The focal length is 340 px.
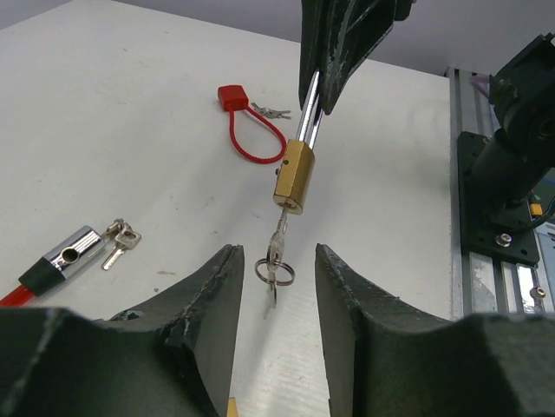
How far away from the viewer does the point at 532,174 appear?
1.061 feet

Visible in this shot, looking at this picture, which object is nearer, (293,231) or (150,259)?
(150,259)

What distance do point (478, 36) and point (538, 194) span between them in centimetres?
31.7

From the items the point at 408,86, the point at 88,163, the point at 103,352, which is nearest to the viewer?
the point at 103,352

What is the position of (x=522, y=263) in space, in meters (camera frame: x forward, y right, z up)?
(0.321, 0.234, -0.049)

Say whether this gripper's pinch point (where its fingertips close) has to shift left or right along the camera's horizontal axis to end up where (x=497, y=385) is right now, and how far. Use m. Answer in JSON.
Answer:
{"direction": "right", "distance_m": 0.019}

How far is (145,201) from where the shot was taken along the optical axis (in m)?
0.33

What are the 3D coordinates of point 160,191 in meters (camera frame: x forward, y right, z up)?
(0.340, -0.117, 0.020)

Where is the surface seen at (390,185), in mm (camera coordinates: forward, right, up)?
(375, 125, 29)

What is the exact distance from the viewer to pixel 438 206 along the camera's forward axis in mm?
360

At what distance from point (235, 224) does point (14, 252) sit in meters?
0.19

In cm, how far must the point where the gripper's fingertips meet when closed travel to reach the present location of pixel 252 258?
15.2

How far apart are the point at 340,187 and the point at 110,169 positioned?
0.24 meters

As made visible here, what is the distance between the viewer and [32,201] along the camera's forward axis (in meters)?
0.32

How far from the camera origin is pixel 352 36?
170 mm

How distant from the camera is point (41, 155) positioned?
35.8 cm

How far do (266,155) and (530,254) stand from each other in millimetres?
283

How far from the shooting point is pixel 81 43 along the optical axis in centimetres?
52.8

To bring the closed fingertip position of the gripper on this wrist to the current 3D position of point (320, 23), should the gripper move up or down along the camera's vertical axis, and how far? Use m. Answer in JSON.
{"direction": "up", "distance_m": 0.103}

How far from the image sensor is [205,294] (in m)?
0.09

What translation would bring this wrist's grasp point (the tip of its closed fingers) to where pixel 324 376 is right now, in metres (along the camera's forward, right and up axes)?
(0.090, 0.033, -0.098)

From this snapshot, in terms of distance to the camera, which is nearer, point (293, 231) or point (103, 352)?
point (103, 352)

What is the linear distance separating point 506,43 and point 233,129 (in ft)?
1.57

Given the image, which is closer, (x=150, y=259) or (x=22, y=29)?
(x=150, y=259)

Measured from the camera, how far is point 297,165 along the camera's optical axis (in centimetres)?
14.5

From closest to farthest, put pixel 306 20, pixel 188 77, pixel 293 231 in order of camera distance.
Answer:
1. pixel 306 20
2. pixel 293 231
3. pixel 188 77

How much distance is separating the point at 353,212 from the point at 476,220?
0.13 m
